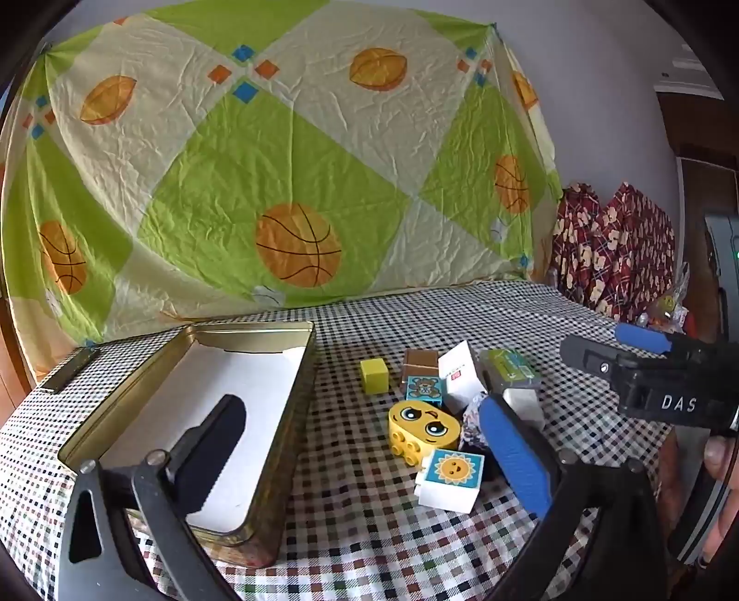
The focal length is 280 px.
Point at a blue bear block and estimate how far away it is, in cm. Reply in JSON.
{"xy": [427, 389], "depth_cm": 24.6}
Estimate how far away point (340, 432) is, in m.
0.239
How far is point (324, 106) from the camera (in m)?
0.418
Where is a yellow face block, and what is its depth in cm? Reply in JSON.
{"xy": [419, 428], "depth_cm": 19.8}
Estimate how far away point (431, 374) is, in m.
0.291
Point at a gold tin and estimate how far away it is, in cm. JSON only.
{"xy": [252, 545], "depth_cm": 10.6}
